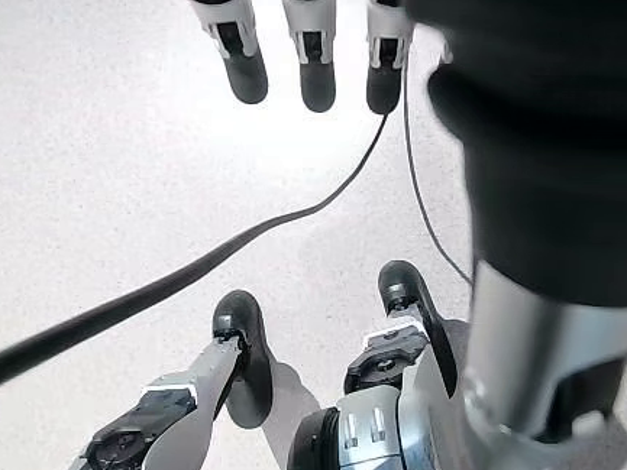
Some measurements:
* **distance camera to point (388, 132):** 0.580 m
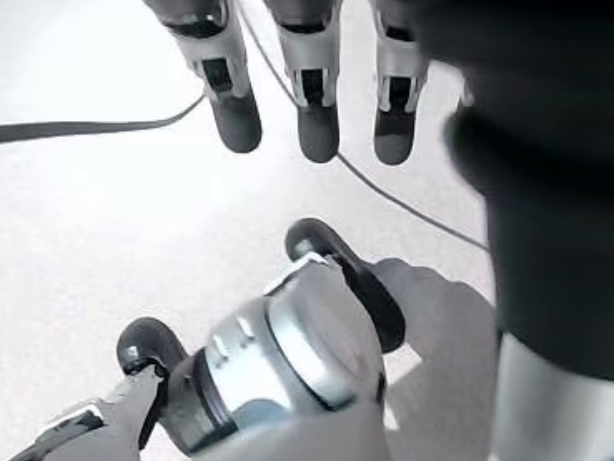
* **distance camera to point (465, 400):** 0.593 m
